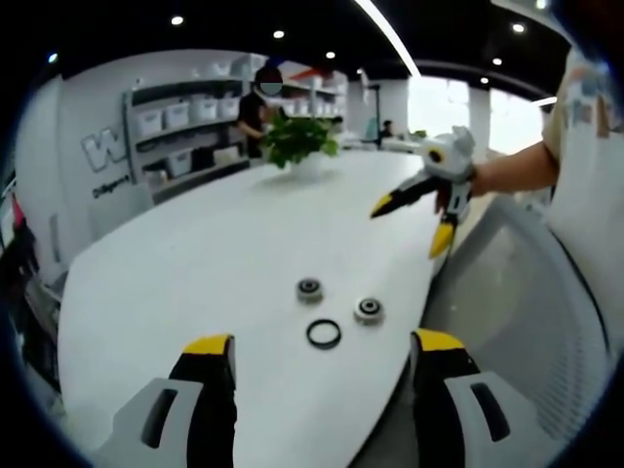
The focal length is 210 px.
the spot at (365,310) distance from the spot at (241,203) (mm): 616
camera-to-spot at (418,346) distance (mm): 88
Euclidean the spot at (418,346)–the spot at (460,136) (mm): 274
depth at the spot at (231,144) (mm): 2576
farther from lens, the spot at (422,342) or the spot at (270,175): spot at (270,175)
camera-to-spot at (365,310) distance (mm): 265
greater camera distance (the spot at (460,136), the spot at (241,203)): spot at (241,203)
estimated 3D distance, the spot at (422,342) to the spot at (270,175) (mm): 1114
